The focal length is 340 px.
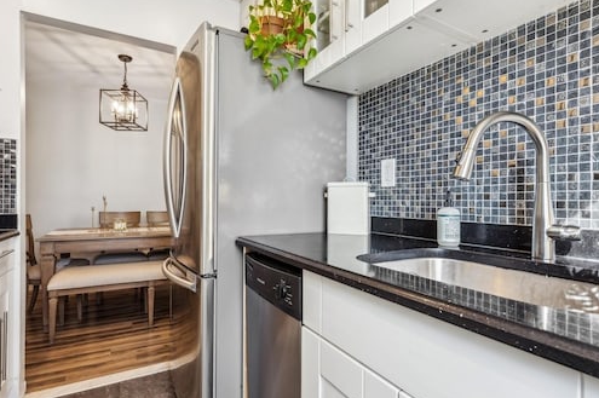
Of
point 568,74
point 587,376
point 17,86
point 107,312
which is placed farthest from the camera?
point 107,312

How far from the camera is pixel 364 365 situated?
0.76m

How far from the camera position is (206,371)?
54.2 inches

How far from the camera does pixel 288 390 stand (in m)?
1.07

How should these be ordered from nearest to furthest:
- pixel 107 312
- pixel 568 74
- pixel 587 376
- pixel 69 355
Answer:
pixel 587 376
pixel 568 74
pixel 69 355
pixel 107 312

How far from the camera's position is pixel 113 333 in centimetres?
266

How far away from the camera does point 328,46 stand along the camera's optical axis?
138 cm

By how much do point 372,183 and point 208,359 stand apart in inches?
43.3

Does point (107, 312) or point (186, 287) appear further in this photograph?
point (107, 312)

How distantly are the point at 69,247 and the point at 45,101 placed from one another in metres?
2.70

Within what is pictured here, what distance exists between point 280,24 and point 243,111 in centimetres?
40

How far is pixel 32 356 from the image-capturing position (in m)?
2.24

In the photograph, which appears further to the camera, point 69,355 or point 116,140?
point 116,140

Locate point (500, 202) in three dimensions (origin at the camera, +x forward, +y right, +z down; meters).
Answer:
(1.15, 0.68, 0.01)

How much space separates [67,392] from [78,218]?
3177 millimetres

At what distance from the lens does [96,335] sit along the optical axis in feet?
8.54

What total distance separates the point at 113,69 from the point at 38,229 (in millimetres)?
2250

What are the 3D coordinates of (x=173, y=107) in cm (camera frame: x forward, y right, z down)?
(161, -61, -45)

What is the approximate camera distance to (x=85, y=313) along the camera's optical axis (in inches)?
122

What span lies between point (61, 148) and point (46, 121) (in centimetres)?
37

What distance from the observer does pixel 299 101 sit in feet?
5.35

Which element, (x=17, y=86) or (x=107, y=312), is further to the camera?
(x=107, y=312)

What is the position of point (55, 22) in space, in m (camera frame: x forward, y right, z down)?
(1.86, -1.39, -1.00)
